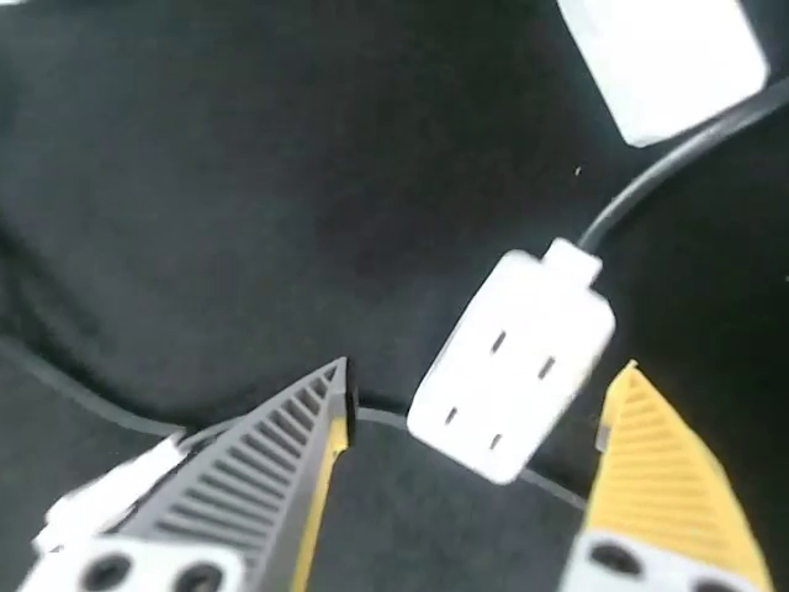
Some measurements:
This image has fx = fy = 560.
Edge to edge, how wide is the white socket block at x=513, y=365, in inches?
1.2 inches
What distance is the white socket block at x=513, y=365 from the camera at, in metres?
0.127 metres
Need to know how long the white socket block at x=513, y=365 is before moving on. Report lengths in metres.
0.057 metres
